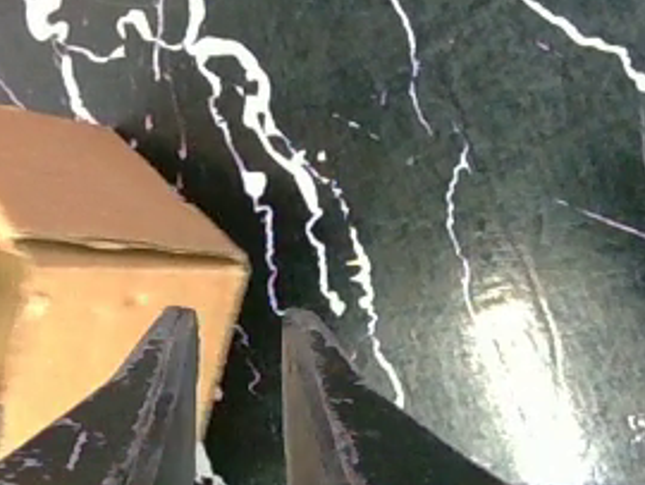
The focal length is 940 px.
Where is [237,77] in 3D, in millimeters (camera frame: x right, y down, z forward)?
(-22, -43, 243)

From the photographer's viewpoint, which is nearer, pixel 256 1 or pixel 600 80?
pixel 600 80

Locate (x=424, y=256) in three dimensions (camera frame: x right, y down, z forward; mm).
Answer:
(23, 3, 221)

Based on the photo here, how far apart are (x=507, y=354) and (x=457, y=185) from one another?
40mm

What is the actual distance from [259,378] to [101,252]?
0.076 metres

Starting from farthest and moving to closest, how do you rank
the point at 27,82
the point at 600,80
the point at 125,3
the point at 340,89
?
the point at 27,82 → the point at 125,3 → the point at 340,89 → the point at 600,80

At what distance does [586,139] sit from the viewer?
19.9 centimetres

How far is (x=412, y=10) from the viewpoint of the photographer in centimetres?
21.6

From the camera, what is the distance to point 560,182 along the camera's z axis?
0.203 metres

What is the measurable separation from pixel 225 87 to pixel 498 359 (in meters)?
0.098

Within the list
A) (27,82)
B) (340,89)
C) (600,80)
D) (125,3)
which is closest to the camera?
(600,80)

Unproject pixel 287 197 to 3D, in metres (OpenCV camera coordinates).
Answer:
(-0.009, -0.012, 0.239)

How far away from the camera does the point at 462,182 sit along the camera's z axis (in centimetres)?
21.4

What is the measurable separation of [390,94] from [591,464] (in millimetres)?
94

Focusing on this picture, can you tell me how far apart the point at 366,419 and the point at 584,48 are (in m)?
0.124

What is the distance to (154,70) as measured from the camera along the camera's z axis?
257 mm

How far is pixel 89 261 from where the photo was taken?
0.183 metres

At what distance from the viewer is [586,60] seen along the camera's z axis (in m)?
0.197

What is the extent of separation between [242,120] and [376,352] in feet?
0.226

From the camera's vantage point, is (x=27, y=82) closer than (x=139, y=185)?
No

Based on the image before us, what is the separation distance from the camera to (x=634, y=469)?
0.202 meters

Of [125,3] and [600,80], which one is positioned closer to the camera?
[600,80]

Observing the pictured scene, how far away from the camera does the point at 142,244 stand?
0.640 ft
